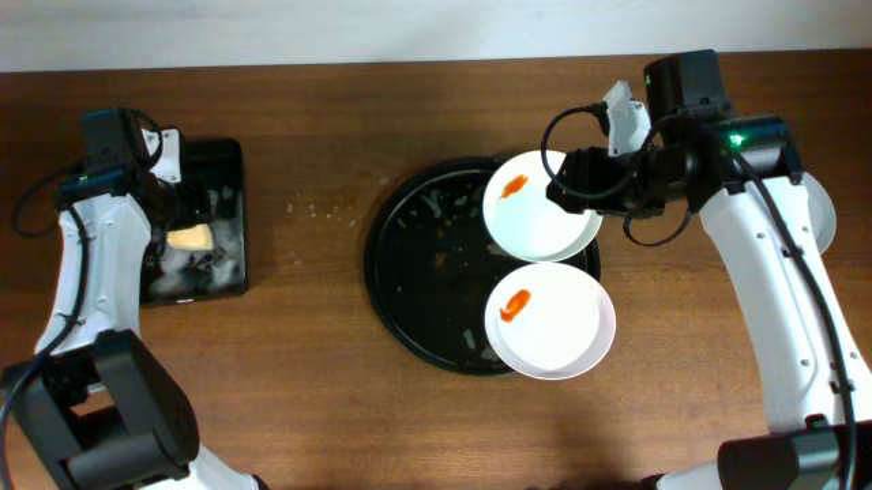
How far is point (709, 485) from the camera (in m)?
0.568
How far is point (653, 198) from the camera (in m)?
0.599
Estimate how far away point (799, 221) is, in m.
0.455
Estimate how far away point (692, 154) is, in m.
0.485
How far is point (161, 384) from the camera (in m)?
0.475
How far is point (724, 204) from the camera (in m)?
0.468
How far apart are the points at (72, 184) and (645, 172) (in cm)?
54.4
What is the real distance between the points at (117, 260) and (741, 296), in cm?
50.4
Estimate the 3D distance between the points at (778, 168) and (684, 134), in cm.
7.5
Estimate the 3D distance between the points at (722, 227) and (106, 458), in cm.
49.6
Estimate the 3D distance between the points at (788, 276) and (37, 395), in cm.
53.3
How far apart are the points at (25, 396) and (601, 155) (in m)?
0.536
